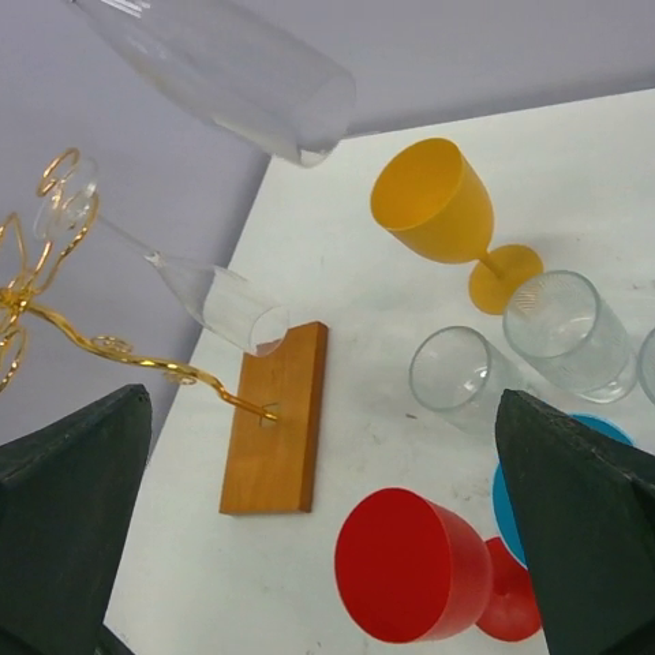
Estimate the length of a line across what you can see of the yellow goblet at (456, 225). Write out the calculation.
Actual size ~ 6.7 cm
Edge pixels: (427, 256), (487, 194)
Apparent size = sqrt((487 - 427)**2 + (256 - 194)**2) = 86 px
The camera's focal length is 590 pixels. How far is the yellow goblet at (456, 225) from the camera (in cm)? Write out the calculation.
Distance = focal length * actual size / apparent size = 590 * 6.7 / 86 = 46.0 cm
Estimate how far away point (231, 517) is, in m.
0.673
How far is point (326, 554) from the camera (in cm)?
57.2
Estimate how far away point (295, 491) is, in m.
0.603
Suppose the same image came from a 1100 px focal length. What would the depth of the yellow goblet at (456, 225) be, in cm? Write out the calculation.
Distance = focal length * actual size / apparent size = 1100 * 6.7 / 86 = 85.7 cm
